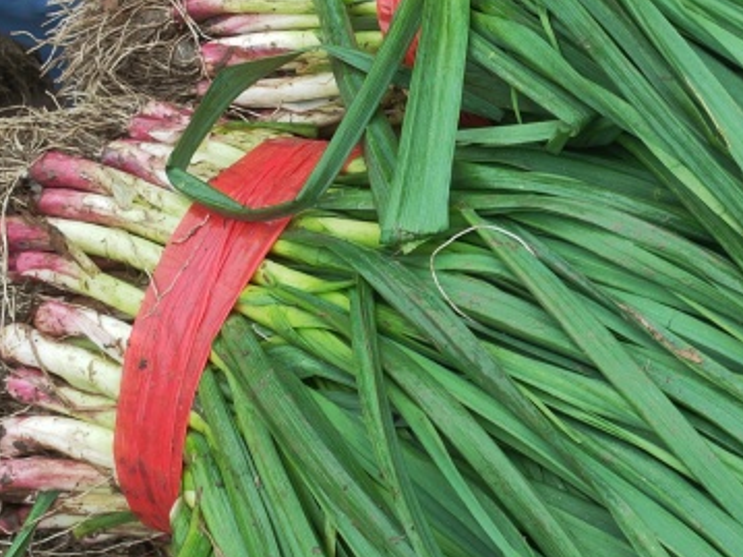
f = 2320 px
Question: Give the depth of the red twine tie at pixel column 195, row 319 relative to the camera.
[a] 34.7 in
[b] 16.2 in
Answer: [a] 34.7 in

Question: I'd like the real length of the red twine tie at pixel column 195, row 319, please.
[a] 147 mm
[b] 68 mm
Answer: [a] 147 mm

